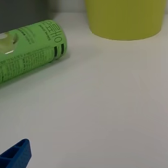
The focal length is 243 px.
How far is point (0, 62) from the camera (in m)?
0.311
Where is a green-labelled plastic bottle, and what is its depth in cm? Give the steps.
Pixel: (16, 54)
Edge pixels: (6, 33), (23, 74)
Span in pixels = sqrt((23 - 6)^2 + (74 - 33)^2) = 44 px
Physical span ≈ 6.2 cm
Distance from the camera = focal length * physical span / span in pixels = 243 * 6.2 / 44 = 34.2 cm
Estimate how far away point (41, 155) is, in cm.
23.6
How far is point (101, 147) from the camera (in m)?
0.245
